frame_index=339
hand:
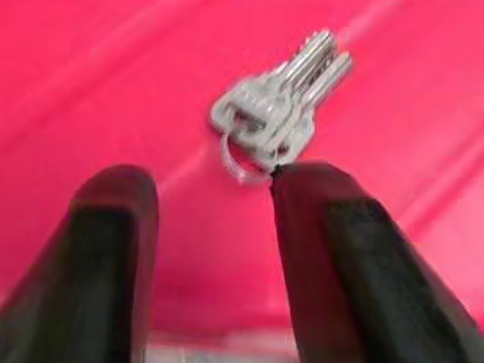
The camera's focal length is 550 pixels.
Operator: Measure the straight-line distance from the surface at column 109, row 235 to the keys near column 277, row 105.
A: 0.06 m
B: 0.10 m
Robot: B
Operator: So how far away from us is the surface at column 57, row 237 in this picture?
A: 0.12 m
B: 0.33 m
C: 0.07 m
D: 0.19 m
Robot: C
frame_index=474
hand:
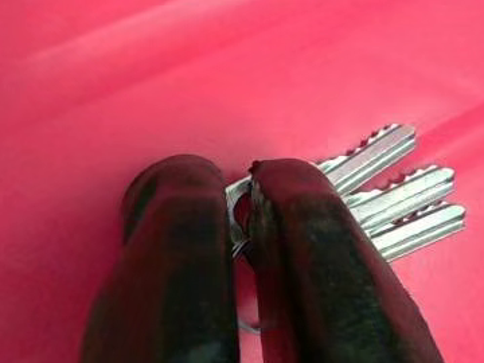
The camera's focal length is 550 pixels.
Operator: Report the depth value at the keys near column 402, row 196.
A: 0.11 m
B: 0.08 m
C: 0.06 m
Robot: A
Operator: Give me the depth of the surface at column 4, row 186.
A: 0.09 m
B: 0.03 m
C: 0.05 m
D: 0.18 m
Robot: A
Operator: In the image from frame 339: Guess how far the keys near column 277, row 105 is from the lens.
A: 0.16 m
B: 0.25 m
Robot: A
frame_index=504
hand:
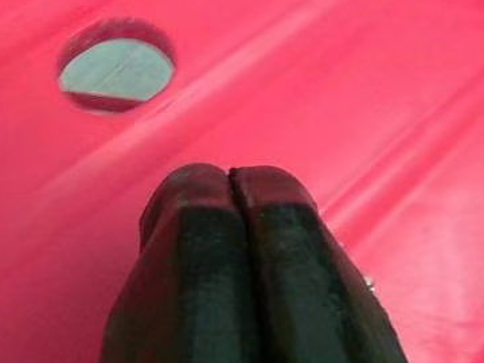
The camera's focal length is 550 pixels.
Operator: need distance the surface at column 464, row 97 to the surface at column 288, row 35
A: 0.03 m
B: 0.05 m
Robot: B
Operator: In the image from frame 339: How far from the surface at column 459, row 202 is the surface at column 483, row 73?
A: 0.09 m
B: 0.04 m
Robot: B
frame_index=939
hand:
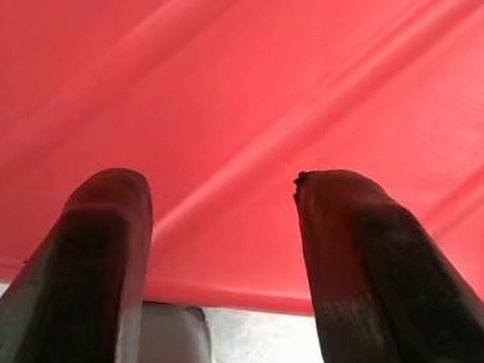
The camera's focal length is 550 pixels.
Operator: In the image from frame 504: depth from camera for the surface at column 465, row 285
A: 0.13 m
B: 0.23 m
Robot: A
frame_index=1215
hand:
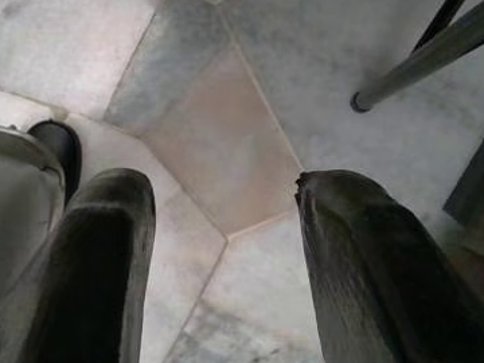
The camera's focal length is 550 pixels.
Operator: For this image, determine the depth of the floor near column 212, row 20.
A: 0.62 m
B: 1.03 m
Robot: A
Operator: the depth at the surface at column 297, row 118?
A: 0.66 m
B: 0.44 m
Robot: A
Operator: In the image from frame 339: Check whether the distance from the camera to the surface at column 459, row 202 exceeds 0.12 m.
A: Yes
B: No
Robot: A
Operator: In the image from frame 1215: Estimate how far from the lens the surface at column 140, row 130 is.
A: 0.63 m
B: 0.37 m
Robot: A
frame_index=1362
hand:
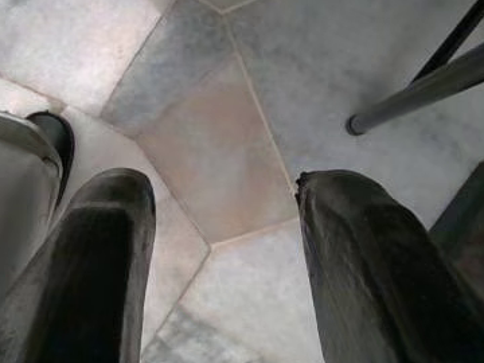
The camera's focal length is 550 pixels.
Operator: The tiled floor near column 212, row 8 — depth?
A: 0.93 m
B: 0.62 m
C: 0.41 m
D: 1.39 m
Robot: B
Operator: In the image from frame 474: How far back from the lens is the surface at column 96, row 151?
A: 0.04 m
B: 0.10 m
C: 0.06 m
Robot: B
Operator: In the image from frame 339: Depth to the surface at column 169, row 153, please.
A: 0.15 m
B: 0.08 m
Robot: A
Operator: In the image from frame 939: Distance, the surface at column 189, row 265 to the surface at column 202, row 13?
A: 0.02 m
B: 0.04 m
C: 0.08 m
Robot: C
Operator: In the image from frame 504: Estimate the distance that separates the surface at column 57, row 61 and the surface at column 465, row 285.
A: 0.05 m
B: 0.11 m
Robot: B
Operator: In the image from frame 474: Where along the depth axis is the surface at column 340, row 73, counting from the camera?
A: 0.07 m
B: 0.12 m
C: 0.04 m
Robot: B
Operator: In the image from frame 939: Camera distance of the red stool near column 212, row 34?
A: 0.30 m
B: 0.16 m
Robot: B
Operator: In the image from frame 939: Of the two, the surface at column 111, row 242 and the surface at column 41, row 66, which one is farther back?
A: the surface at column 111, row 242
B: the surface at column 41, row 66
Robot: B
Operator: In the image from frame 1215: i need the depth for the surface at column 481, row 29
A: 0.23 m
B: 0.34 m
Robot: B
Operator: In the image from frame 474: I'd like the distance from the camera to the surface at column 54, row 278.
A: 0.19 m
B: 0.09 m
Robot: B
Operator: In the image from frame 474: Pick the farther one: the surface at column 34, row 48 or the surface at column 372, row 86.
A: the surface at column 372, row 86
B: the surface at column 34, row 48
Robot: A
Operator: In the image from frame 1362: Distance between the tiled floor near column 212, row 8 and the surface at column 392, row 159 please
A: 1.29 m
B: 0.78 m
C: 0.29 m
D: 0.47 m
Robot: C
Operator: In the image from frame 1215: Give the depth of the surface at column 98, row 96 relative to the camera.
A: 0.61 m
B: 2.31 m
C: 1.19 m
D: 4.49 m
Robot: A
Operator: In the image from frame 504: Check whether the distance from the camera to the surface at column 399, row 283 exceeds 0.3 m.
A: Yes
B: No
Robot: B
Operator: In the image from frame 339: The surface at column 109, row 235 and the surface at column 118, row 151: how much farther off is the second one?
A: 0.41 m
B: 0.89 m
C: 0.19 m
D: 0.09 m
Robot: D
